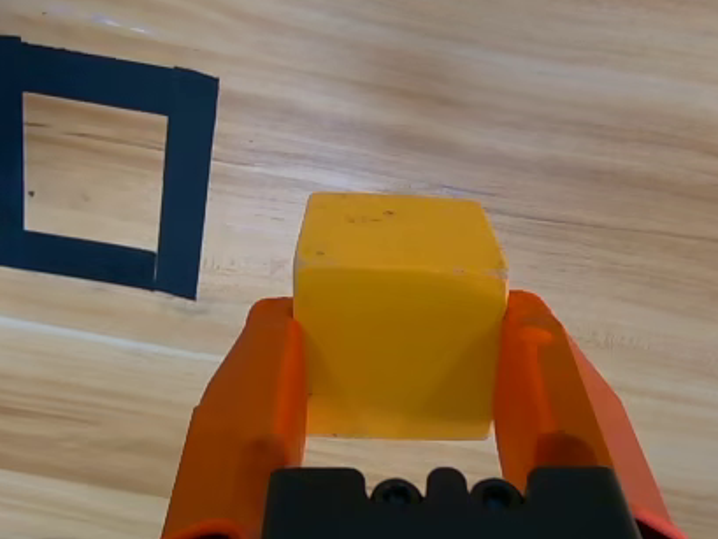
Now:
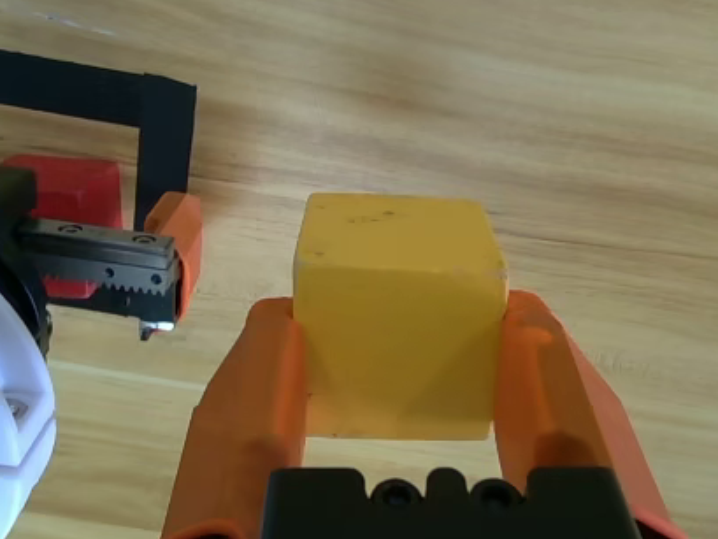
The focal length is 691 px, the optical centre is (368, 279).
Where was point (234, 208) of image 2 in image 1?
[251, 189]
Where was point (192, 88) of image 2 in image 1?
[215, 80]
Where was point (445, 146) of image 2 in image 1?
[443, 132]
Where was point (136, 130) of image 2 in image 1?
[164, 119]
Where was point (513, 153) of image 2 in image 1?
[505, 138]
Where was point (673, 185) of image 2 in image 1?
[655, 168]
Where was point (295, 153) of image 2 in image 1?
[307, 139]
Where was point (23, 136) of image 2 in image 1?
[65, 124]
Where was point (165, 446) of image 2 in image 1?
[187, 417]
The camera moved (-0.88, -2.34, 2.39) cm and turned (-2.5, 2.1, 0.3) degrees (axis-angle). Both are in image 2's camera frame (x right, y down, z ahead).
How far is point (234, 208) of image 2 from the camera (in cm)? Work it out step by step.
In image 1: (251, 189)
Lens distortion: small
Corrected for the turn = (251, 189) rotated by (2.5, -2.1, -0.3) degrees = (223, 158)
Parallax in y = 158 - 208 = -50 px
Pixels from centre = 158 - 279 = -121 px
Depth = (focal length × move down - pixels from centre × move ahead) / parallax = (691 × (-2.34) - (-121) × 2.39) / (-50) = (-1616.94 - (-289.19)) / (-50) = -1327.75 / (-50) = 26.6 cm
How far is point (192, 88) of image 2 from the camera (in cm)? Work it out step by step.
In image 1: (215, 80)
Lens distortion: small
Corrected for the turn = (215, 80) rotated by (2.5, -2.1, -0.3) degrees = (185, 46)
Parallax in y = 46 - 88 = -42 px
Pixels from centre = 46 - 279 = -233 px
Depth = (focal length × move down - pixels from centre × move ahead) / parallax = (691 × (-2.34) - (-233) × 2.39) / (-42) = (-1616.94 - (-556.87)) / (-42) = -1060.07 / (-42) = 25.2 cm
